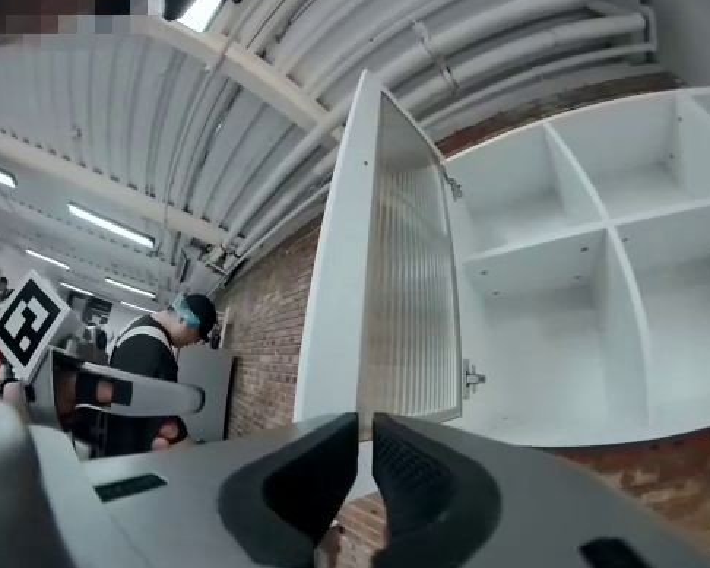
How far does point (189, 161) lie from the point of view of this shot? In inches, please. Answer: About 64.4 inches.
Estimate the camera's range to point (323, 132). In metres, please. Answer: I'd say 1.059 metres.
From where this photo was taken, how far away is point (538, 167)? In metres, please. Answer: Roughly 0.443 metres from the viewpoint.
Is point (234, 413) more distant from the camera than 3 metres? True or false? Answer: false
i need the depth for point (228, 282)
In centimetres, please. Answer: The depth is 316.0 centimetres.
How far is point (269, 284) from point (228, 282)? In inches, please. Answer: Just about 68.1 inches.
